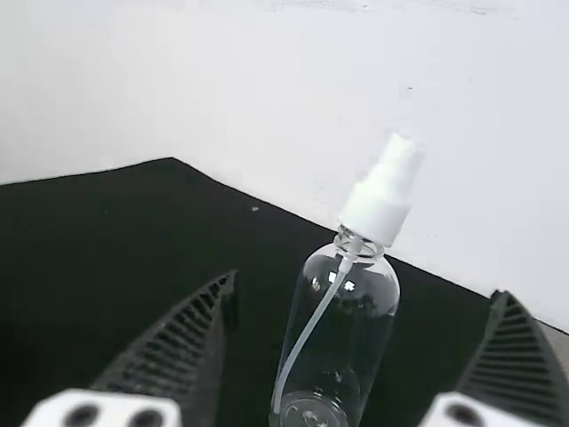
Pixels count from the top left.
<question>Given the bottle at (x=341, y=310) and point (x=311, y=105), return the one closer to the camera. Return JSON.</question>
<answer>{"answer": "bottle at (x=341, y=310)"}</answer>
